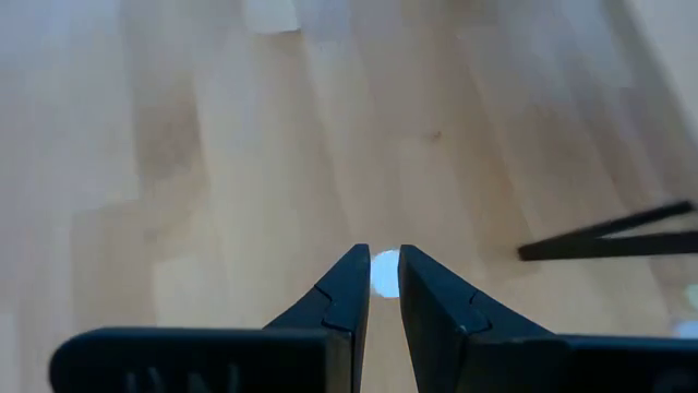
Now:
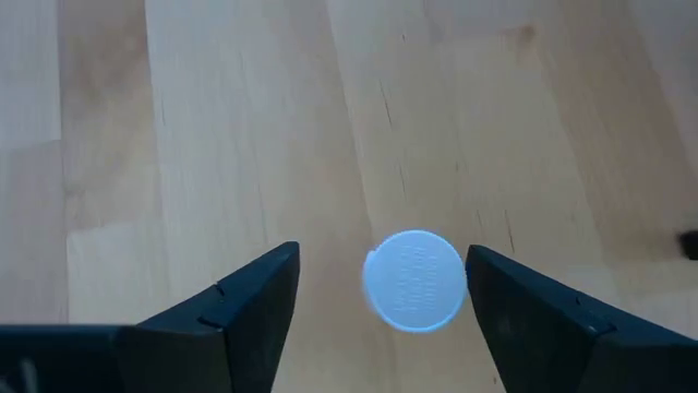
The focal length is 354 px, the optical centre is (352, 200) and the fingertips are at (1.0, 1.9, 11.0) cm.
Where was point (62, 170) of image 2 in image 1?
[143, 221]
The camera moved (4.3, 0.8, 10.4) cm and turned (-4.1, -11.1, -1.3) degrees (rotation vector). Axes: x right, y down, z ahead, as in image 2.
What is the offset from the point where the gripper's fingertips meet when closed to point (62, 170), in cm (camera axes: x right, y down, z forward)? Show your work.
In image 1: (143, 221)
Lens distortion: small
Corrected for the turn = (143, 221) rotated by (4.1, 11.1, 1.3) degrees = (227, 191)
Parallax in x = 227 − 62 = 165 px
Pixels from centre = 227 − 352 = -125 px
Depth = (focal length × move right − pixels from centre × move ahead) / parallax = (354 × 4.3 − (-125) × 10.4) / 165 = (1522.2 − (-1300)) / 165 = 2822.2 / 165 = 17.1 cm
Right of the camera ≈ -14.2 cm
Down from the camera ≈ -1.4 cm
From the fingertips = (right, down, depth) − fingertips = (-14.2, -1.4, 17.1) − (1.0, 1.9, 11.0) = (-15.2, -3.3, 6.1) cm
Between the fingers? no
